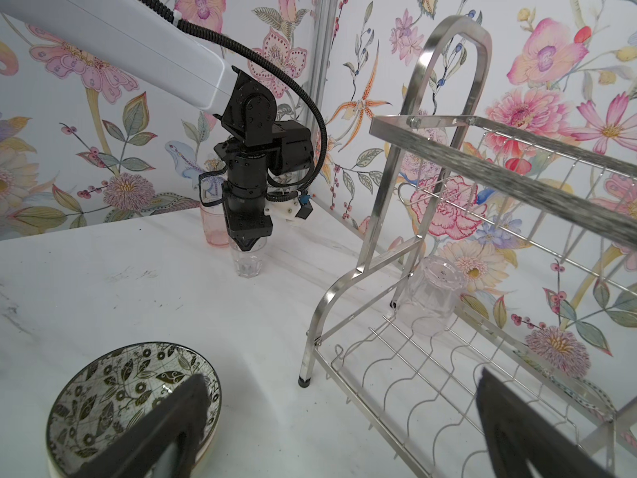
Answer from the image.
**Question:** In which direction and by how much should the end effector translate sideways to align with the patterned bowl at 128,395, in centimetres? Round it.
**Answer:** Probably 20 centimetres to the left.

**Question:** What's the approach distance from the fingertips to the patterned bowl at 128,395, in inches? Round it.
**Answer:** About 4 inches, forward only.

